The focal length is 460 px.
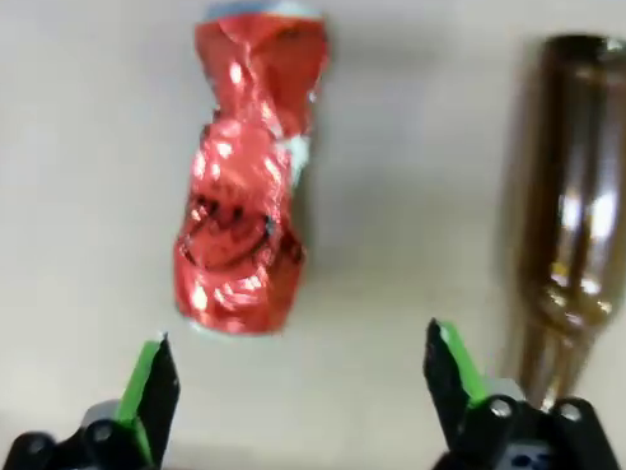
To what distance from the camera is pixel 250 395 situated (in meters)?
0.243

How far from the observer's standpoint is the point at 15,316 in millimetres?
248

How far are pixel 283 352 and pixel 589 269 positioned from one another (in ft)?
0.501

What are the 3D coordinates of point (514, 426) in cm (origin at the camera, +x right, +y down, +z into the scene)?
(4.7, 4.3, 9.4)

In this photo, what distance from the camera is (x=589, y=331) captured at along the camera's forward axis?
0.567ft

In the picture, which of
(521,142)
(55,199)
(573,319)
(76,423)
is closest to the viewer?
(573,319)

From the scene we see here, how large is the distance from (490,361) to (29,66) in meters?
0.297

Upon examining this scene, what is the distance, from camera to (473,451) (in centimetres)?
8.5

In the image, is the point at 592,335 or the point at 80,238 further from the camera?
the point at 80,238

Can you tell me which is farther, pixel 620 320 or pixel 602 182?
pixel 620 320

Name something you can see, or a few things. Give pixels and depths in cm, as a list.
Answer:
- brown bottle [580, 187]: 15.8 cm
- dented red can [246, 219]: 17.7 cm

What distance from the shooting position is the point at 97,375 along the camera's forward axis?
0.250 metres

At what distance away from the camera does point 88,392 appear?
0.254 meters

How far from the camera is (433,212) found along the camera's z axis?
213mm

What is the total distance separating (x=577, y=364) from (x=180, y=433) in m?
0.221

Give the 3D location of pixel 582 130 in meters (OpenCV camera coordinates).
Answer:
(0.103, -0.039, 0.154)

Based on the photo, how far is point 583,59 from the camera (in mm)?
149
